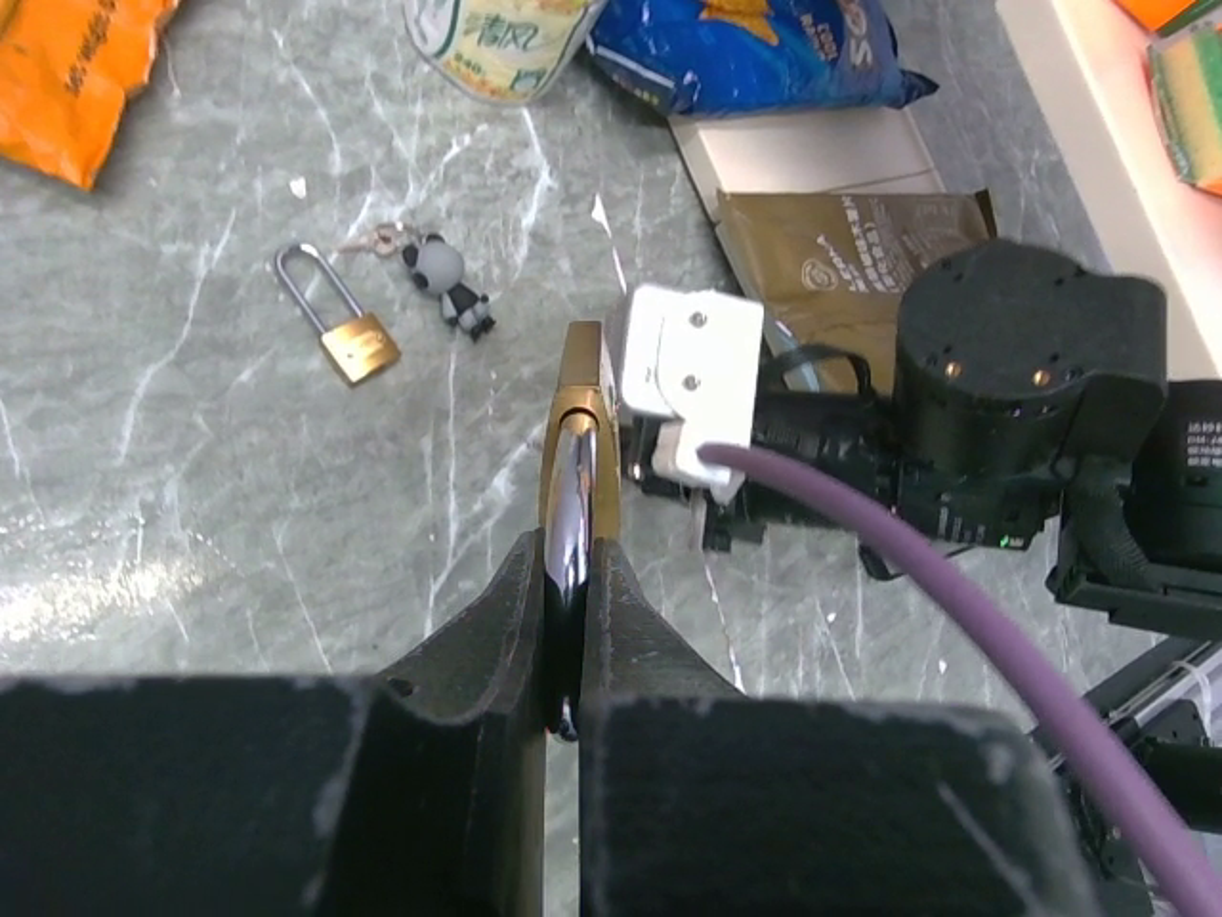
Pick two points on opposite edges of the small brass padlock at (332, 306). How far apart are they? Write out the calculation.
Actual size ≈ 7.7 cm
Opposite edges: (291, 245), (376, 372)
Size in the image = √((376 - 291)² + (372 - 245)²) = 153 px
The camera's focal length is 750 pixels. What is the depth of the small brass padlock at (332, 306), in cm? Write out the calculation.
Depth = focal length × actual size / size in the image = 750 × 7.7 / 153 = 37.7 cm
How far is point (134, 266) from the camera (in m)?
0.330
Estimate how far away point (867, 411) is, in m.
0.280
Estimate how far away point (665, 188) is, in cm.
49.7
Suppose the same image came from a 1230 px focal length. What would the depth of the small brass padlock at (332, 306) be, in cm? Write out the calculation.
Depth = focal length × actual size / size in the image = 1230 × 7.7 / 153 = 61.9 cm
